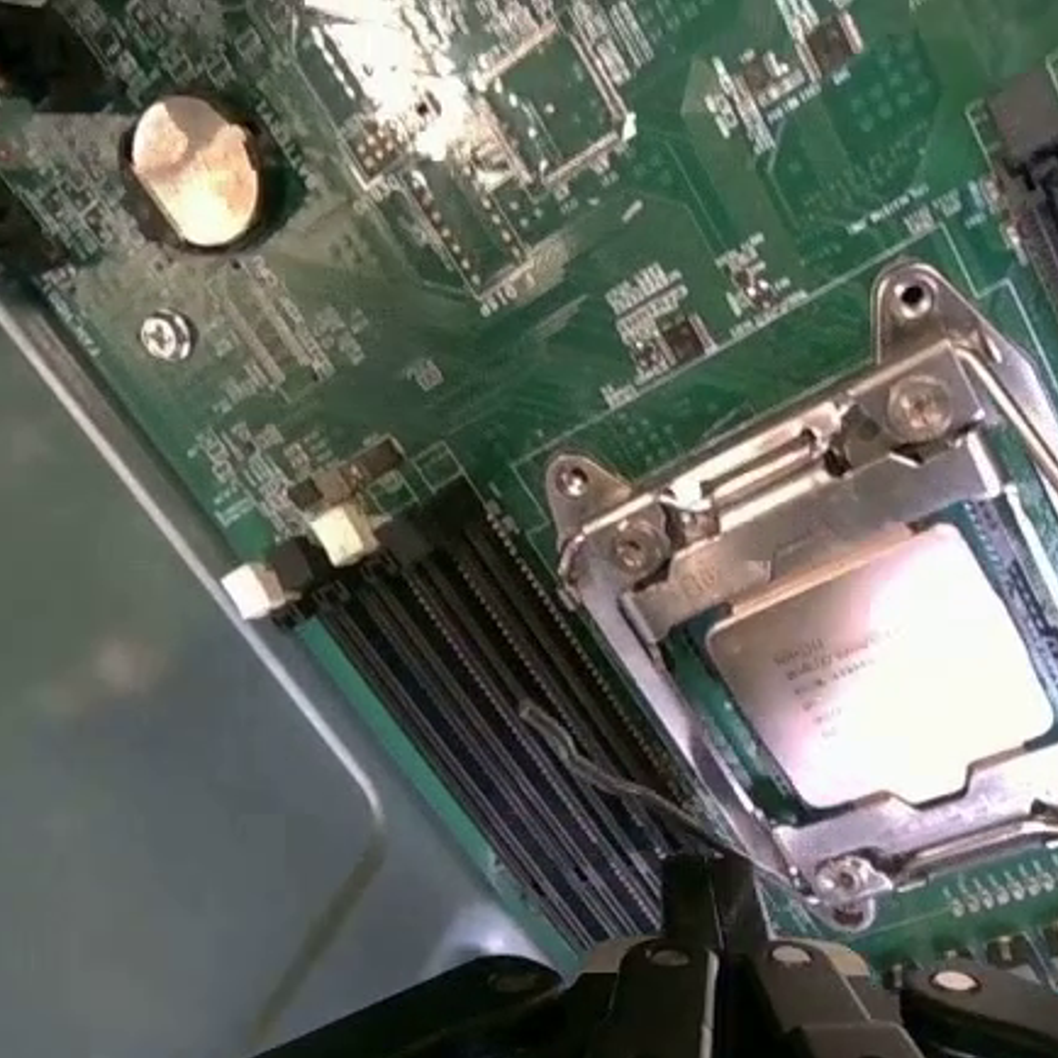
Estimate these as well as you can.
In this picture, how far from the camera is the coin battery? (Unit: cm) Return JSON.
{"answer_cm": 13.7}
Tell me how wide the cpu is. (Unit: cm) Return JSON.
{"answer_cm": 4.3}
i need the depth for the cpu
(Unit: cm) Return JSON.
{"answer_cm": 14.6}
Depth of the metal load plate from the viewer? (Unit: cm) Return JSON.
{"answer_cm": 13.8}
